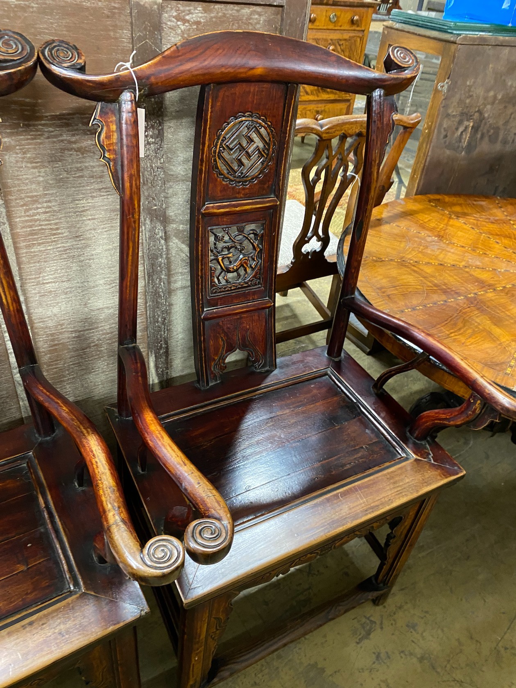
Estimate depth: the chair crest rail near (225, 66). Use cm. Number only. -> 87.2
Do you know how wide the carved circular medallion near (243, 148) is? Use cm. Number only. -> 11.9
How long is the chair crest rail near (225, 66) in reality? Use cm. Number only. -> 53.2
